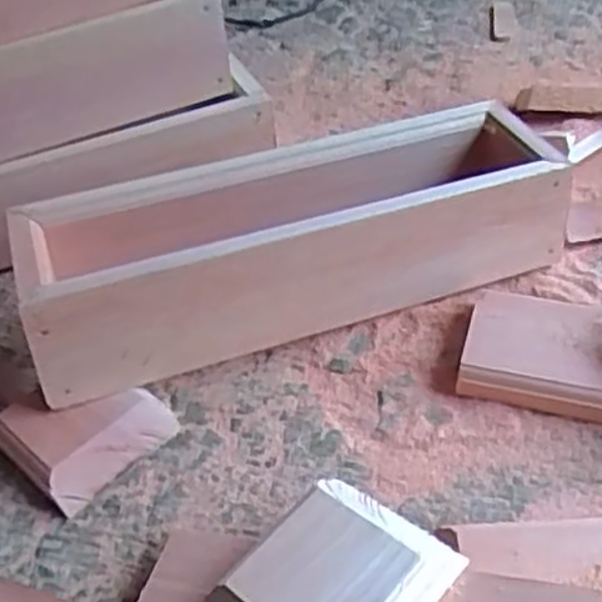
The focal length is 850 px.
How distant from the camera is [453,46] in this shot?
1135 millimetres

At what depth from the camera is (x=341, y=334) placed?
76.0cm

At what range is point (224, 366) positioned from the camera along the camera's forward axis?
2.443ft

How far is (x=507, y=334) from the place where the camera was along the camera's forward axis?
70.6 centimetres

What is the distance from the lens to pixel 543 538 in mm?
579

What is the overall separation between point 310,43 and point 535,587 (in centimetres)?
87.9

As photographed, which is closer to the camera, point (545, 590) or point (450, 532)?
point (545, 590)

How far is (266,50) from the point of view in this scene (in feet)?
3.829

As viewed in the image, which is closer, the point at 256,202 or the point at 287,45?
the point at 256,202

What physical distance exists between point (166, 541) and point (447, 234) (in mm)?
338

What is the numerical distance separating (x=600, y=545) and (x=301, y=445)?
235 millimetres

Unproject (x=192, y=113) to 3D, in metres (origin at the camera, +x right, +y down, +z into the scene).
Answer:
(-0.111, -0.193, 0.857)

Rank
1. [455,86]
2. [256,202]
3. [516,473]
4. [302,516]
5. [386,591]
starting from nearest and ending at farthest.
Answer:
[386,591] < [302,516] < [516,473] < [256,202] < [455,86]

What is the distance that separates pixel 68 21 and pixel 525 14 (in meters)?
0.724

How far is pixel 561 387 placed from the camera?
0.681 m

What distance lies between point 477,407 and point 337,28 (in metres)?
0.714

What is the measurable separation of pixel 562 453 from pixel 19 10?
0.584 m

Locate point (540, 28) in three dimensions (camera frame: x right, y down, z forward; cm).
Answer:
(33.8, -38.5, 116.7)

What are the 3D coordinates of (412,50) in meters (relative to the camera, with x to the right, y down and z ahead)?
(0.153, -0.343, 1.134)

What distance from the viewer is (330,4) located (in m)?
1.263

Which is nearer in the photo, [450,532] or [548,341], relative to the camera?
[450,532]

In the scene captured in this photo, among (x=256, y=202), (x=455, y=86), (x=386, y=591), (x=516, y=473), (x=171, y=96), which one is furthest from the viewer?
(x=455, y=86)

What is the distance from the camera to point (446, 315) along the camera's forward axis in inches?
30.24
